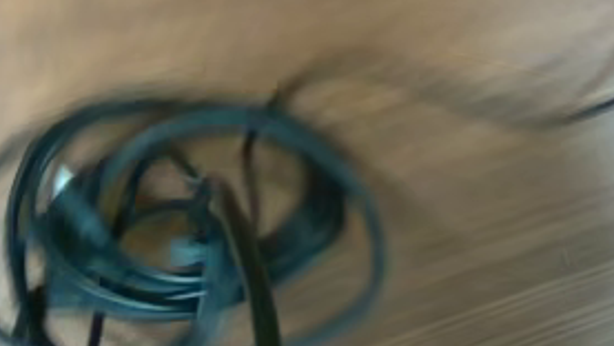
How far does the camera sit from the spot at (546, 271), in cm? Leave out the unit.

26.5

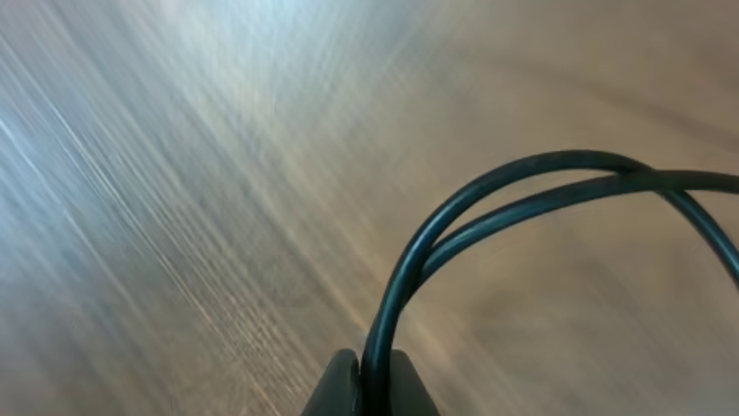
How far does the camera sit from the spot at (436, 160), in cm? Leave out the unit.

13.5

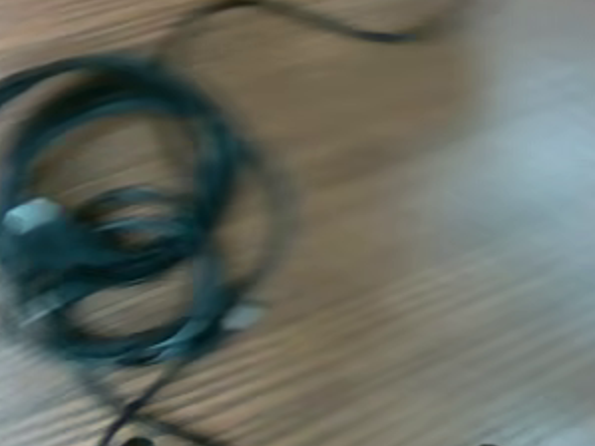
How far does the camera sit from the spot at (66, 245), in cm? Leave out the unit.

24.3

